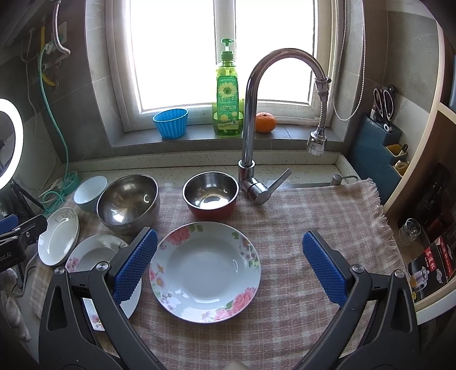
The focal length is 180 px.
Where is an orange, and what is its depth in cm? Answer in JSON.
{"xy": [264, 122], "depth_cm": 49.1}
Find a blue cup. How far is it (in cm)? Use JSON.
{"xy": [170, 123], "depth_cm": 46.4}
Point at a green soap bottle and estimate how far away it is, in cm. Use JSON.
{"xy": [226, 94], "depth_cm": 42.2}
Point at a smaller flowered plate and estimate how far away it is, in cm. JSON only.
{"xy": [205, 271], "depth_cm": 27.1}
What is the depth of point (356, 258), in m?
0.26
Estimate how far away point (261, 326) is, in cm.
19.7
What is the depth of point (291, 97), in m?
0.59
